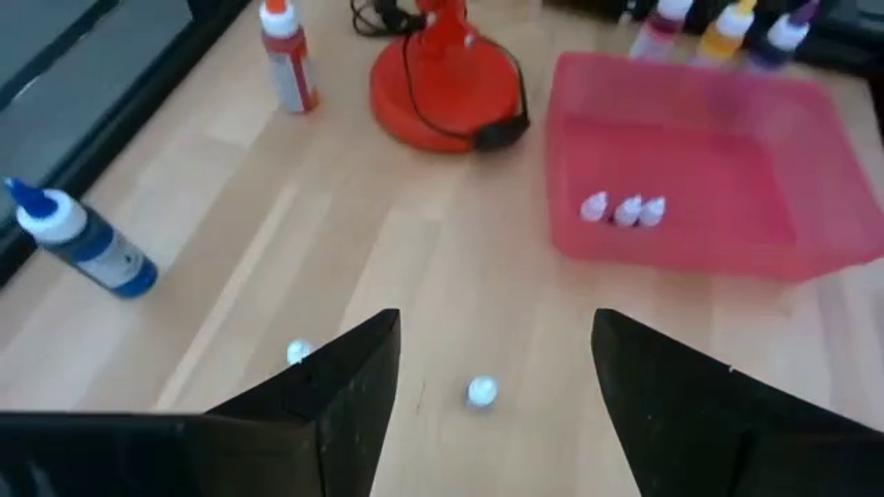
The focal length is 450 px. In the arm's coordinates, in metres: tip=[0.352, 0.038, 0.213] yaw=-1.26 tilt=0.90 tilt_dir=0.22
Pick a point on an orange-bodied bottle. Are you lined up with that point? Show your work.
Orange-bodied bottle: pixel (283, 36)
Going straight down, the gripper lands at: (424, 453)
Offset right in the image ~ -0.127 m
Offset up in the image ~ 0.293 m
Image right, in the arm's axes = (cos(yaw), sin(yaw)) = (cos(-1.26), sin(-1.26)) = (0.306, -0.952)
Image up, in the arm's axes = (-sin(yaw), cos(yaw)) = (0.952, 0.306)
Move = offset right * image right + offset up * image up = -0.127 * (0.306, -0.952) + 0.293 * (0.952, 0.306) = (0.240, 0.211) m
Target = tip + move = (0.352, 0.038) + (0.240, 0.211) = (0.592, 0.249) m
Distance to move = sqrt(0.240**2 + 0.211**2) = 0.320 m
Lined up (within 0.02 m)? 0.320 >= 0.02, so no
